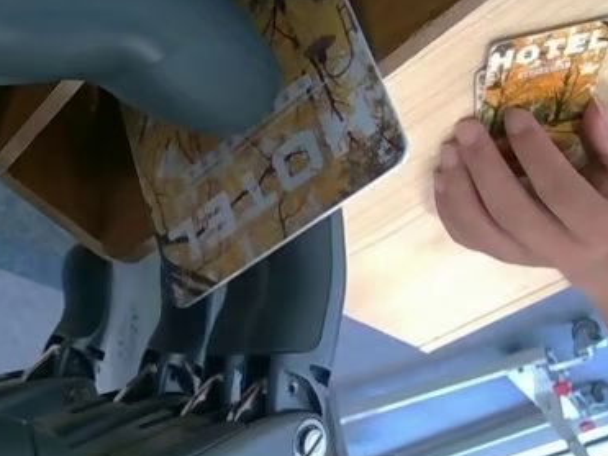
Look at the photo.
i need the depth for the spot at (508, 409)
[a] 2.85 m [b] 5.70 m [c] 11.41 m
[a]
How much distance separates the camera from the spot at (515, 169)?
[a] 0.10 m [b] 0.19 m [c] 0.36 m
[c]
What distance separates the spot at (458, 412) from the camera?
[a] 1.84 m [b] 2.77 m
[b]
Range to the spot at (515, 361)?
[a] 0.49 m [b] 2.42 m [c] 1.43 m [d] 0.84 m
[b]
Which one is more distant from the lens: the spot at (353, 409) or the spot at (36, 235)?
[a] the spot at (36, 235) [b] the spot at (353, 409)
[b]
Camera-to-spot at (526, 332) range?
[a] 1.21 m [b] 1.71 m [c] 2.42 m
[c]
